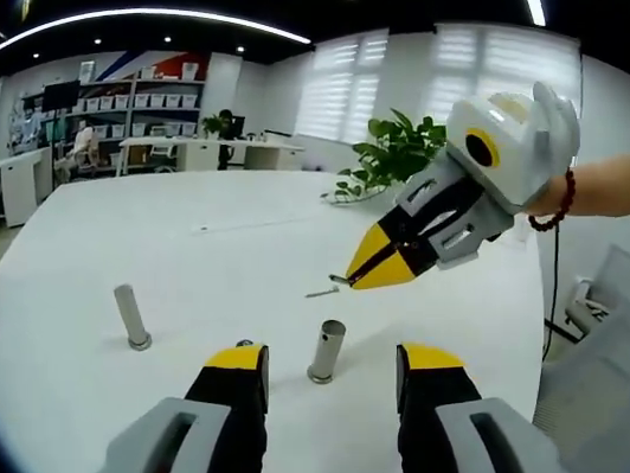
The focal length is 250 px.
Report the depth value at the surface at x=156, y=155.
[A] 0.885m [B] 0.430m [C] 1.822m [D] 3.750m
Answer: D
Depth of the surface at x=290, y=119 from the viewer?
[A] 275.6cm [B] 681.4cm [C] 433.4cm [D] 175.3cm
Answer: C
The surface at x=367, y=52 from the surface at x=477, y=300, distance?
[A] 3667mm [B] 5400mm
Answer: A
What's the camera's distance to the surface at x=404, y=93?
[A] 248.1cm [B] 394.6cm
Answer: A
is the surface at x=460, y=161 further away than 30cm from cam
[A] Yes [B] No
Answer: B
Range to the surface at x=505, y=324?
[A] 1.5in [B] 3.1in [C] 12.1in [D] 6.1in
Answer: C
